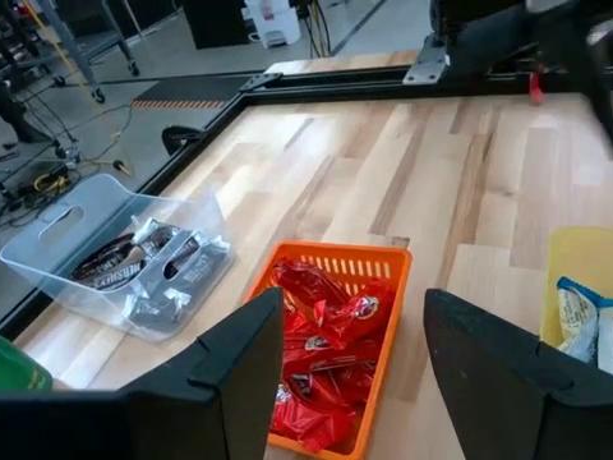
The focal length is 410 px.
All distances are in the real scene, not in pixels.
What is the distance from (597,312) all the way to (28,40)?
189.74 inches

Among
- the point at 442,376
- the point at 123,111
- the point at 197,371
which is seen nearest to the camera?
the point at 197,371

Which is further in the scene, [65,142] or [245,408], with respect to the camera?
[65,142]

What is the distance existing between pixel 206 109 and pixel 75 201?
2996mm

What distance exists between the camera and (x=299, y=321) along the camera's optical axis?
0.297 meters

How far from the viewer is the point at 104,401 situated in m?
0.035

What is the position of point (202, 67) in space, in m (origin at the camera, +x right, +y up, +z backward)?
(-1.016, 1.594, -4.085)

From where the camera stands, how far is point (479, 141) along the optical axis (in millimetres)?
476

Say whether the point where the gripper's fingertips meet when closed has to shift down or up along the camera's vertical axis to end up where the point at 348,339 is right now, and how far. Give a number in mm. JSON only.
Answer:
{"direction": "down", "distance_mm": 50}

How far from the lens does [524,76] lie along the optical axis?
0.522 meters

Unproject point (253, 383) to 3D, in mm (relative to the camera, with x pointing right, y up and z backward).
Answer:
(-9, -28, -74)

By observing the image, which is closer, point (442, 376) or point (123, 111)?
point (442, 376)

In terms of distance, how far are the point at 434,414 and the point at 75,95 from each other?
199.54 inches

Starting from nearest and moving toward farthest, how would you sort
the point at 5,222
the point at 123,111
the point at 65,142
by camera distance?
the point at 5,222 → the point at 65,142 → the point at 123,111

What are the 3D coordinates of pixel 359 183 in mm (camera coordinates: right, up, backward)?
(61, 53, -476)

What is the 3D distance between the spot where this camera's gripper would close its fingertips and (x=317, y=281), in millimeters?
207

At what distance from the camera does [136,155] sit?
9.752 ft

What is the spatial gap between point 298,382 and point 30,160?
12.245 ft

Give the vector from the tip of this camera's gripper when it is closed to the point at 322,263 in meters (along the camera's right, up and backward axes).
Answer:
(0.000, -0.007, -0.225)

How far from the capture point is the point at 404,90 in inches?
23.40

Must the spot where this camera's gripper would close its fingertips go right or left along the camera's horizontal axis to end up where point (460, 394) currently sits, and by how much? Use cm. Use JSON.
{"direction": "right", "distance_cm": 1.9}

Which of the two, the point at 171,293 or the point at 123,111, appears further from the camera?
the point at 123,111

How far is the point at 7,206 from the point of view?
9.375 feet

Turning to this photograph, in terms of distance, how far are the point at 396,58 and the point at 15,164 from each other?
3.527 m

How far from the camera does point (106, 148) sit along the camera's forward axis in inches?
125.48

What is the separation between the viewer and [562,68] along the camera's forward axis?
0.775 ft

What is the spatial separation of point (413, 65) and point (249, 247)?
0.390 m
